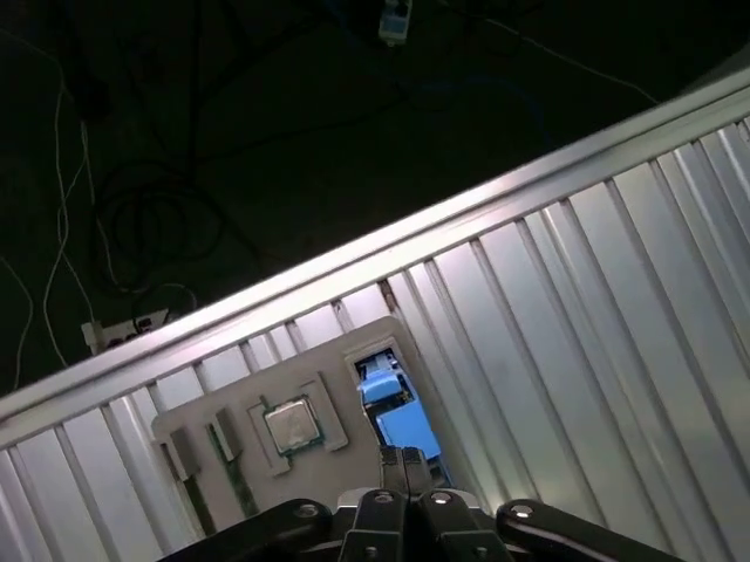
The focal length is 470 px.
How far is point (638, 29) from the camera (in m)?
1.236
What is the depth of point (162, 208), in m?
1.199
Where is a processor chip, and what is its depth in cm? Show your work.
Pixel: (290, 422)
Endpoints: (284, 404), (301, 448)
Size in the image = sqrt((301 - 284)^2 + (448 - 404)^2) = 47 px
Physical size ≈ 3.5 cm
Distance from the camera = focal length * physical size / size in the image = 470 * 3.5 / 47 = 35.0 cm
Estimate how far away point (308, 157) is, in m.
1.203
